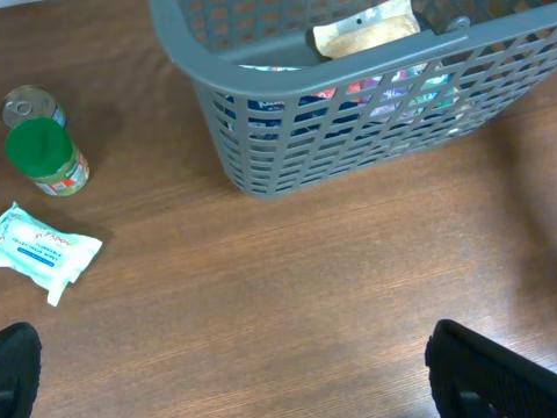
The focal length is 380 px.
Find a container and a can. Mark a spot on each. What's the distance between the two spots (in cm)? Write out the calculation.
Container: pixel (43, 152), depth ≈ 41.4 cm
Can: pixel (30, 103), depth ≈ 49.4 cm
Gap in the image plane ≈ 9.8 cm
Depth gap = 49.4 - 41.4 = 8.0 cm
Straight-line distance = √(gap in the image plane² + depth gap²) = √(9.8² + 8.0²) = 12.7 cm
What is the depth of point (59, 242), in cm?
42.8
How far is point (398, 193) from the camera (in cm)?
49.0
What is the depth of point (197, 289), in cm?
44.1
